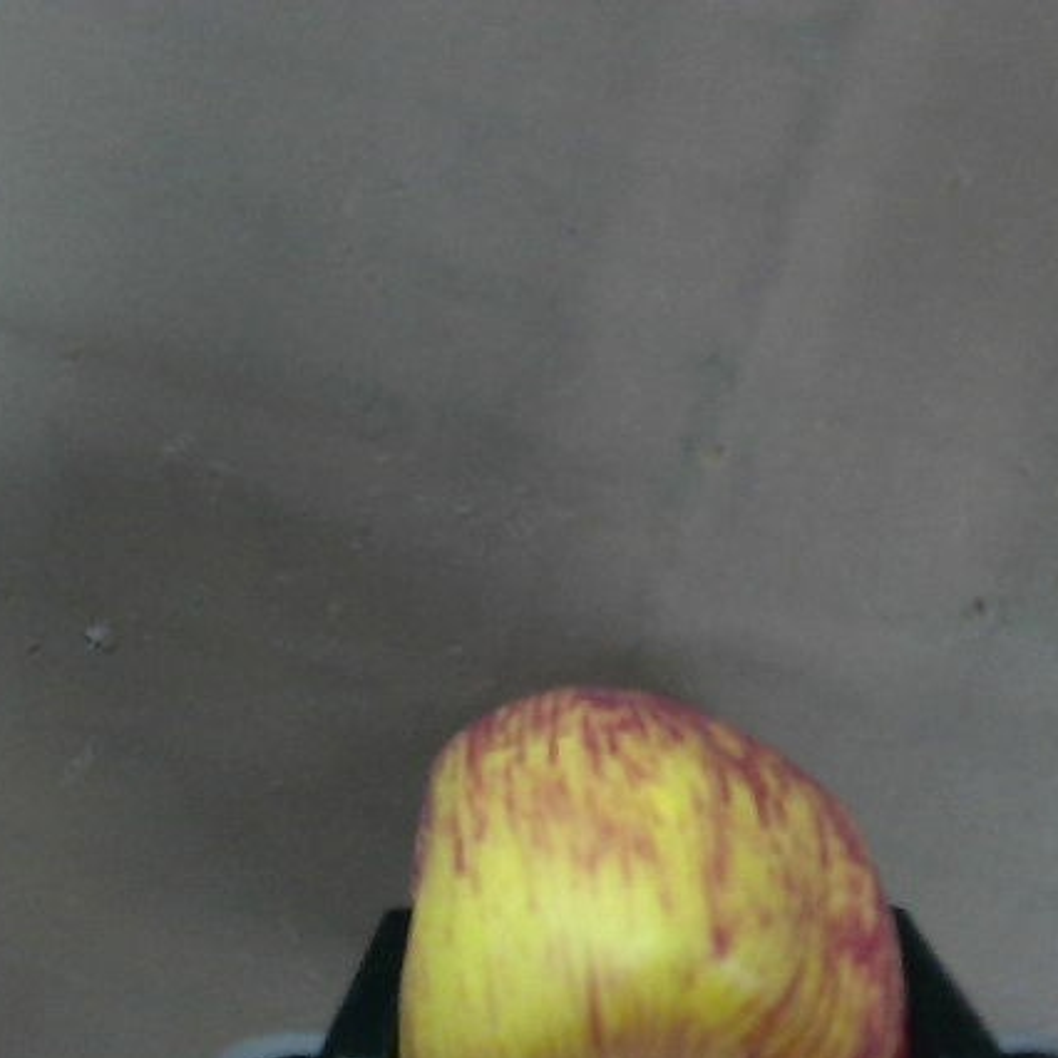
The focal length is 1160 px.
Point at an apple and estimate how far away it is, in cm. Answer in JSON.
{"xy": [651, 987], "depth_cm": 10.7}
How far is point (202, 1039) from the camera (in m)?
0.18
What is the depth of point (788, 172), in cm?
15.1
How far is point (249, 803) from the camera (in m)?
0.17
